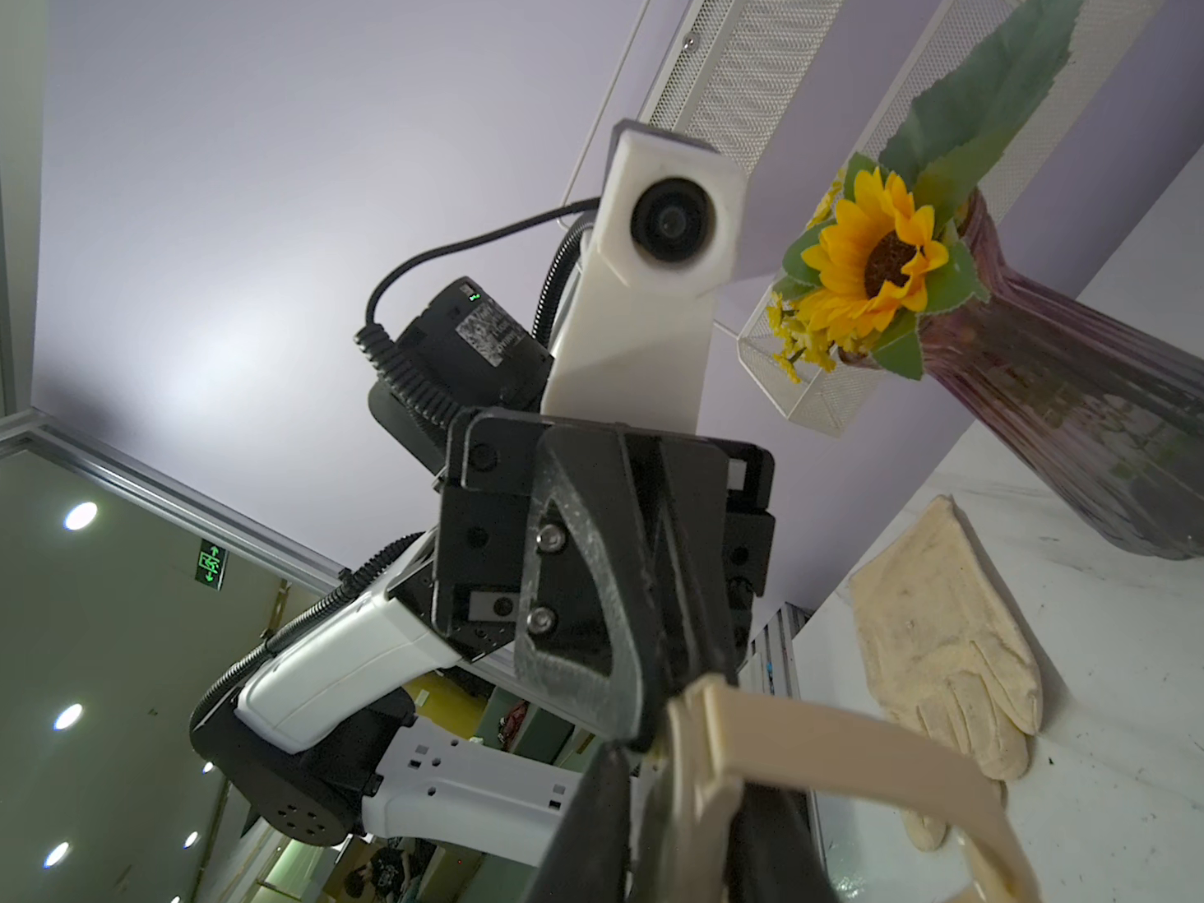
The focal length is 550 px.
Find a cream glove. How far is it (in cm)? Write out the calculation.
Location: (947, 656)
Edges: (871, 693), (1012, 618)
Apparent span = sqrt((1012 - 871)^2 + (693 - 618)^2) = 160 px
True span ≈ 12.8 cm
Depth = focal length * true span / apparent span = 550 * 12.8 / 160 = 44.0 cm
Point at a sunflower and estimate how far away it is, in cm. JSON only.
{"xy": [871, 255], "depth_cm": 26.5}
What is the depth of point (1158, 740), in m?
0.277
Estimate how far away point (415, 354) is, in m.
0.213
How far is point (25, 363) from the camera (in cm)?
67.5
